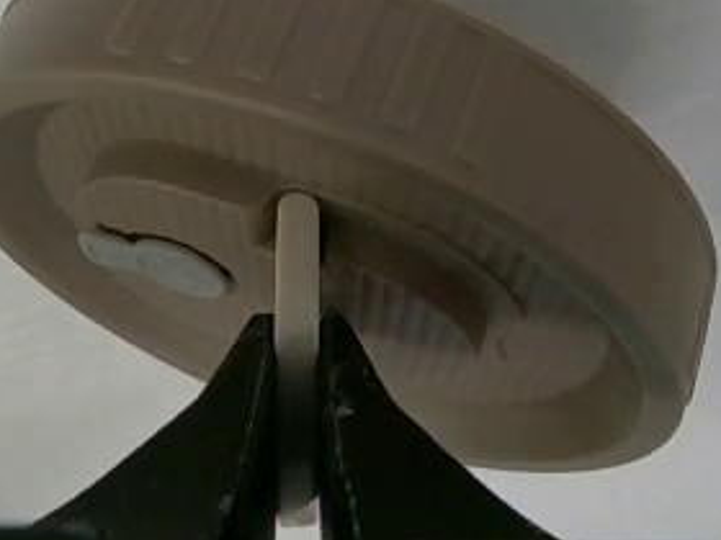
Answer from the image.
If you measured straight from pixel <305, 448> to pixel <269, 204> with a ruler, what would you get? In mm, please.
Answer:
42 mm
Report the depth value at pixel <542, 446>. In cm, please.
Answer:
17.0 cm
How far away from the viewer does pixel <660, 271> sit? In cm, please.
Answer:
11.9 cm
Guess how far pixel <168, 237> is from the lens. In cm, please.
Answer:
14.6 cm
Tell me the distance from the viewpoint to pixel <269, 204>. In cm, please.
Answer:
13.0 cm
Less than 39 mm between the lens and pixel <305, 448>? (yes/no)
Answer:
No
